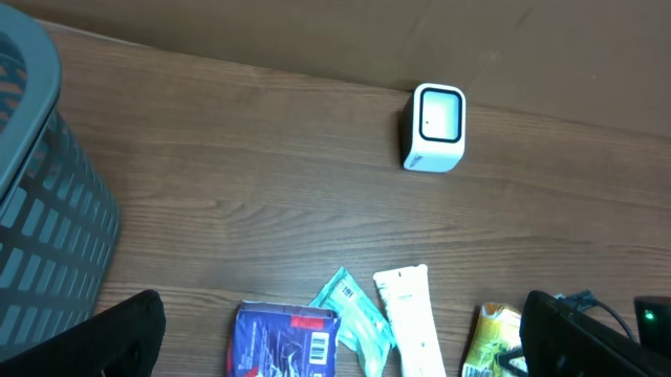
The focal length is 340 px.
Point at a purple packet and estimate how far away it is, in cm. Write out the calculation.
Position in the image: (283, 345)
Endpoints: (232, 338), (335, 344)
Size in pixels = √((335 − 232)² + (344 − 338)²) = 103 px
Real size ≈ 11.6 cm
Depth = focal length × real size / size in pixels = 340 × 11.6 / 103 = 38.3 cm
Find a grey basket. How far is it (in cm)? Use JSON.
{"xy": [59, 207], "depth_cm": 27.8}
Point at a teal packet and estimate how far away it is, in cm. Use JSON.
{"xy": [364, 334], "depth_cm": 43.4}
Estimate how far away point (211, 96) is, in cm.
55.2
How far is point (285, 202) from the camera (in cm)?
51.0
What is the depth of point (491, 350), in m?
0.45
